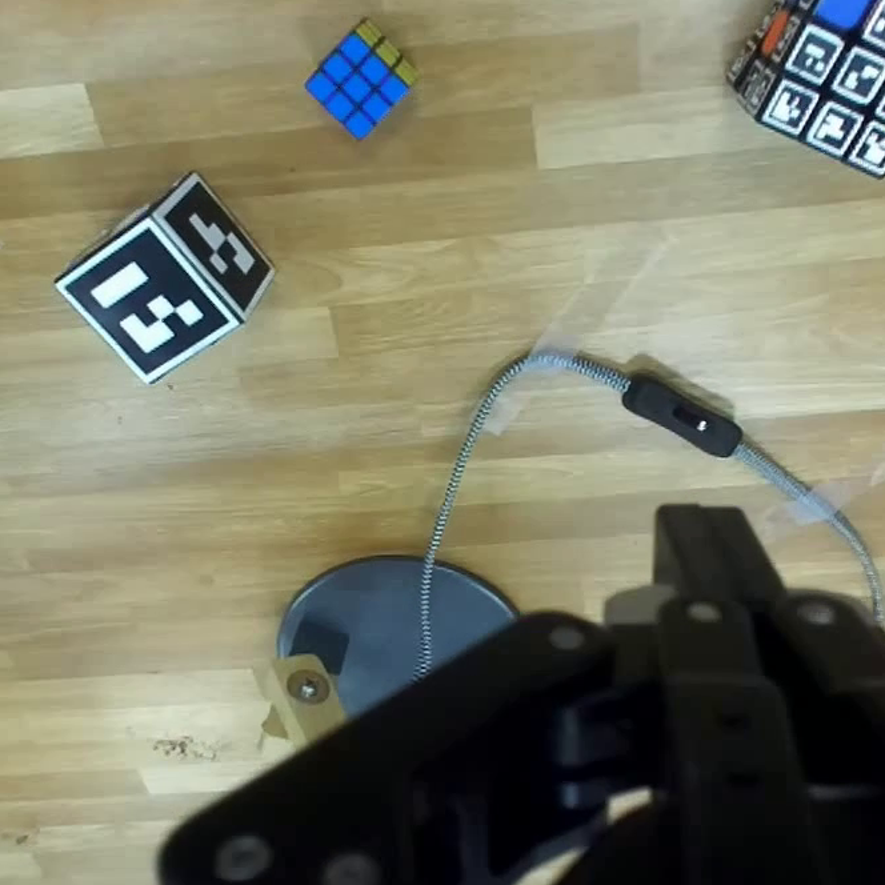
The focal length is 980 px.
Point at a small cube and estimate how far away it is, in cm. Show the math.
Position in the image: (359, 79)
Opposite edges: (328, 114), (395, 47)
Size in pixels = √((395 − 328)² + (114 − 47)²) = 95 px
Physical size ≈ 3.5 cm
Distance = focal length × physical size ÷ size in pixels = 980 × 3.5 ÷ 95 = 36.1 cm
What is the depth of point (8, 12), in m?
0.384
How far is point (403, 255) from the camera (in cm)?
43.6
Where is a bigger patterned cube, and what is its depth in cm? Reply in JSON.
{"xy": [852, 71], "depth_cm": 34.0}
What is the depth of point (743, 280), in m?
0.439
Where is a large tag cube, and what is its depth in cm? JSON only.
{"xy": [165, 277], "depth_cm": 38.3}
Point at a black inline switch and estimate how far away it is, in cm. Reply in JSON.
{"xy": [681, 415], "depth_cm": 46.4}
